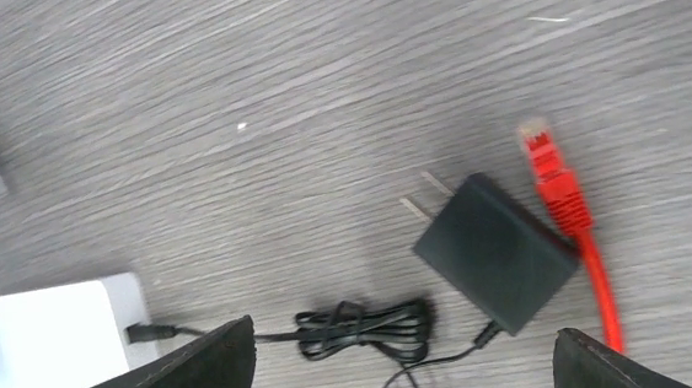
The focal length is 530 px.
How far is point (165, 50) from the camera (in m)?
0.232
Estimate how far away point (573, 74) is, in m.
0.184
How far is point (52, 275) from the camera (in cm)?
28.3
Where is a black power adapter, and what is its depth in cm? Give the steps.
Position in the image: (487, 244)
Endpoints: (444, 207), (549, 299)
Span in the image = √((549 - 444)² + (299 - 207)²) = 140 px
Physical span ≈ 4.7 cm
Depth = focal length × physical span / span in the image = 530 × 4.7 / 140 = 17.8 cm
